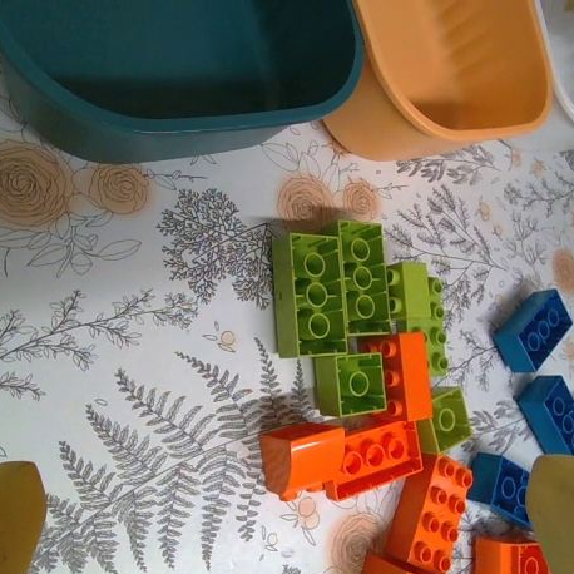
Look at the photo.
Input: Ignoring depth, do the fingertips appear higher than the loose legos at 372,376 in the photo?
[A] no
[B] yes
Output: A
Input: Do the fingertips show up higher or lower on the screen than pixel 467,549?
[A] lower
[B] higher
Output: B
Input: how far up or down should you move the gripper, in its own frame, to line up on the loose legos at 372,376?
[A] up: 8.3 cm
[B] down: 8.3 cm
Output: B
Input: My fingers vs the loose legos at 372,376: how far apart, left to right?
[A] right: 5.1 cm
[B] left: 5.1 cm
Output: A
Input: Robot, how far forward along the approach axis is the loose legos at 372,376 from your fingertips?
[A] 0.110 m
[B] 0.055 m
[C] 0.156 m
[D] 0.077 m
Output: C
